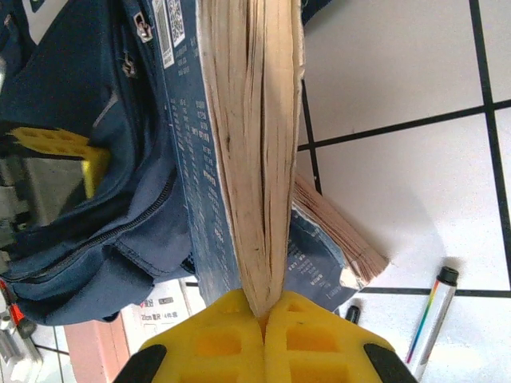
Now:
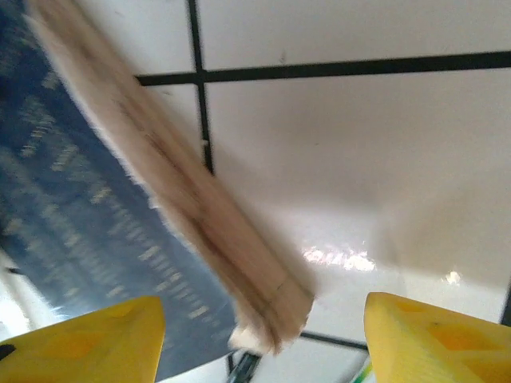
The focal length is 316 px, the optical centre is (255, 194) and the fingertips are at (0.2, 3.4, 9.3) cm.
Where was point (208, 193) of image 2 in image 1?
[317, 197]
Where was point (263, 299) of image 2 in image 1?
[356, 252]
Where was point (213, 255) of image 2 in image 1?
[326, 228]
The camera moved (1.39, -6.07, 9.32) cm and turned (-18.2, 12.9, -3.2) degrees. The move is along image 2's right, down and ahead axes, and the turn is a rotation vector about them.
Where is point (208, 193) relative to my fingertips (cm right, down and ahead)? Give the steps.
Match in image 1: (317, 197)
Lens distortion: small
With the camera's turn undone = (317, 197) rotated by (18.2, -12.9, 3.2) degrees = (248, 96)
Shift in y = 96 − 193 = -97 px
Pixels from centre = 96 − 194 = -98 px
Depth = (focal length × move down − pixels from centre × move ahead) ÷ shift = (316 × (-6.07) − (-98) × 9.32) ÷ (-97) = (-1918.12 − (-913.36)) ÷ (-97) = -1004.76 ÷ (-97) = 10.4 cm
Right of the camera = (x − centre x) × depth ÷ focal length = (208 − 255) × 10.4 ÷ 316 = -1.5 cm
Down from the camera = (y − centre y) × depth ÷ focal length = (193 − 194) × 10.4 ÷ 316 = 0.0 cm
Offset = (right, down, depth) − fingertips = (-1.5, 0.0, 10.4) − (0.2, 3.4, 9.3) = (-1.7, -3.4, 1.1) cm
Would closing now pinch that exact spot? no
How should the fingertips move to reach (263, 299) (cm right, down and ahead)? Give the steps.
Match in image 1: (356, 252)
Lens distortion: small
With the camera's turn undone = (356, 252) rotated by (18.2, -12.9, 3.2) degrees = (280, 153)
Shift in y = 153 − 299 = -146 px
Pixels from centre = 153 − 194 = -41 px
Depth = (focal length × move down − pixels from centre × move ahead) ÷ shift = (316 × (-6.07) − (-41) × 9.32) ÷ (-146) = (-1918.12 − (-382.12)) ÷ (-146) = -1536 ÷ (-146) = 10.5 cm
Right of the camera = (x − centre x) × depth ÷ focal length = (263 − 255) × 10.5 ÷ 316 = 0.3 cm
Down from the camera = (y − centre y) × depth ÷ focal length = (299 − 194) × 10.5 ÷ 316 = 3.5 cm
Offset = (right, down, depth) − fingertips = (0.3, 3.5, 10.5) − (0.2, 3.4, 9.3) = (0.1, 0.1, 1.2) cm
Would closing now pinch that exact spot? maybe
